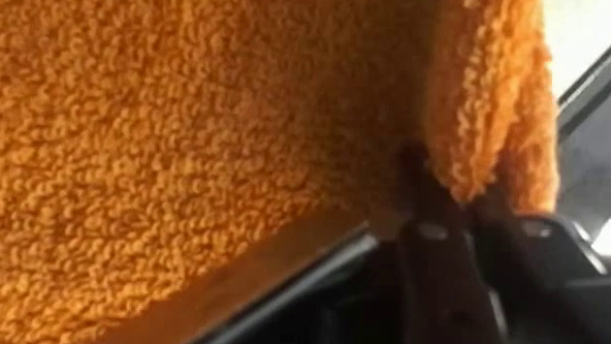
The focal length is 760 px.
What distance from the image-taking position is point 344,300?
12.2 cm

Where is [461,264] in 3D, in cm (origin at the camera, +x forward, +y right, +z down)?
(10.7, 2.2, 1.3)

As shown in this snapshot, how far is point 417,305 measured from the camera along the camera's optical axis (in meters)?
0.097

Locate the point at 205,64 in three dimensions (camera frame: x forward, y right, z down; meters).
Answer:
(0.155, -0.020, -0.022)

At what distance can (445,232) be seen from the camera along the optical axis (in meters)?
0.123

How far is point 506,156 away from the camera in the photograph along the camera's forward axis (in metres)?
0.147

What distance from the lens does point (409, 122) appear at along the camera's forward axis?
16.1 centimetres

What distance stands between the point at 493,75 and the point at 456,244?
0.037 metres

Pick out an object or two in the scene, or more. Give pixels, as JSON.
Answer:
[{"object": "orange terry towel", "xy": [113, 29]}]

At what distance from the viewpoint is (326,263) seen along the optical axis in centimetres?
11.4

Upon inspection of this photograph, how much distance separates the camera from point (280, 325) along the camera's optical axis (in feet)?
0.358

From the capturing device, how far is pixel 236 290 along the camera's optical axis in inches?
4.19
